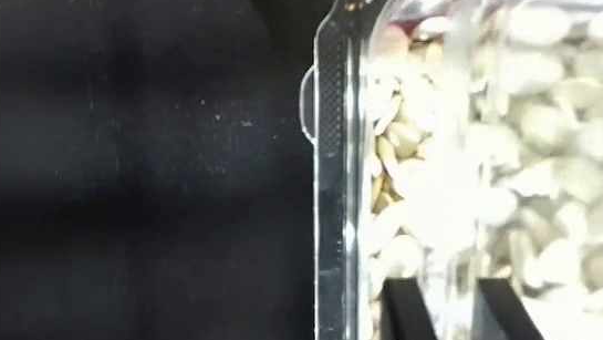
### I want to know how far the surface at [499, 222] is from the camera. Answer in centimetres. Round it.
I'd say 24 cm.

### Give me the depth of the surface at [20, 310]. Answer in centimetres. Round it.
Close to 26 cm.

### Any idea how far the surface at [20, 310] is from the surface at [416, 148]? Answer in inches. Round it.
It's about 5 in.

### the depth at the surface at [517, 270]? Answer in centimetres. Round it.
The camera is 24 cm from the surface at [517, 270].

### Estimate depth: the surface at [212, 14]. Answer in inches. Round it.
Around 10 in.

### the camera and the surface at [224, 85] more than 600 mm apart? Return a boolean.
False

